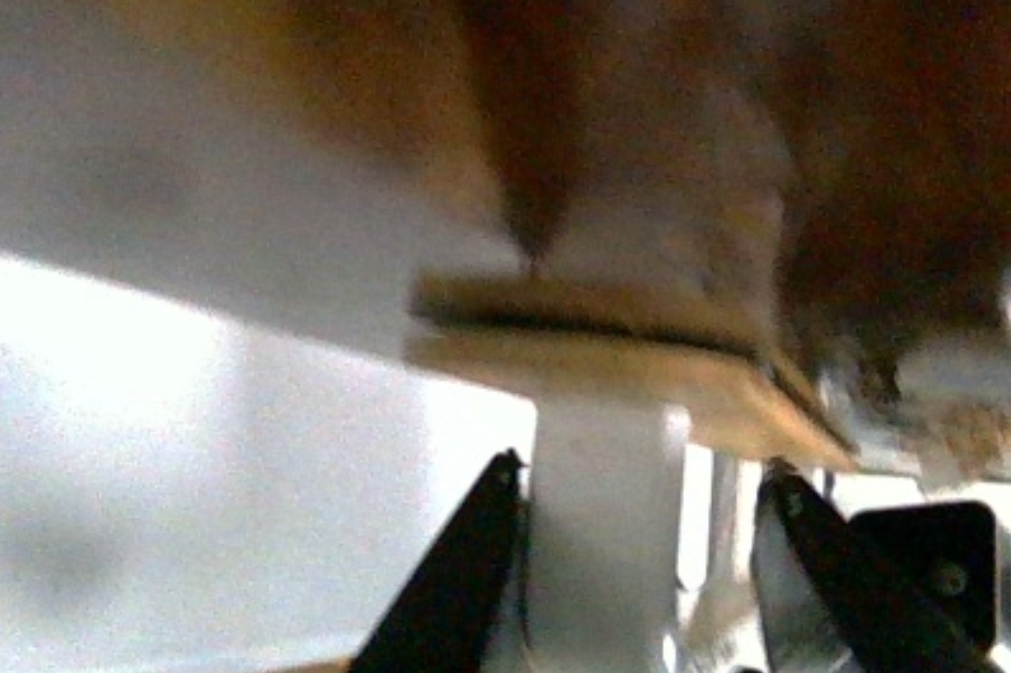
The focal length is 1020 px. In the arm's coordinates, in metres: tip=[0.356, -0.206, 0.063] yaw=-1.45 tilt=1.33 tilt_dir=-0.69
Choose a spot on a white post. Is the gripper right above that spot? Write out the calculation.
White post: at (610, 544)
Where the gripper would land: (618, 466)
Gap right in the picture ≈ -0.017 m
Gap up in the picture ≈ -0.006 m
Picture right, in the arm's axes = (cos(yaw), sin(yaw)) = (cos(-1.45), sin(-1.45)) = (0.121, -0.993)
Picture up, in the arm's axes = (-sin(yaw), cos(yaw)) = (0.993, 0.121)
Move = gap right * picture right + gap up * picture up = -0.017 * (0.121, -0.993) + (-0.006) * (0.993, 0.121) = (-0.008, 0.016) m
New position = tip + move = (0.356, -0.206) + (-0.008, 0.016) = (0.348, -0.190) m
Distance to move = sqrt((-0.008)^2 + 0.016^2) = 0.018 m
Lined up (within 0.02 m)? 0.018 < 0.02, so yes
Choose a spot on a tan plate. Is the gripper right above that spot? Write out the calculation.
Tan plate: at (610, 351)
Where the gripper would land: (618, 466)
Gap right in the picture ≈ -0.020 m
Gap up in the picture ≈ 0.009 m
Picture right, in the arm's axes = (cos(yaw), sin(yaw)) = (cos(-1.45), sin(-1.45)) = (0.121, -0.993)
Picture up, in the arm's axes = (-sin(yaw), cos(yaw)) = (0.993, 0.121)
Move = gap right * picture right + gap up * picture up = -0.020 * (0.121, -0.993) + 0.009 * (0.993, 0.121) = (0.007, 0.021) m
New position = tip + move = (0.356, -0.206) + (0.007, 0.021) = (0.363, -0.185) m
Distance to move = sqrt(0.007^2 + 0.021^2) = 0.022 m
Lined up (within 0.02 m)? 0.022 >= 0.02, so no
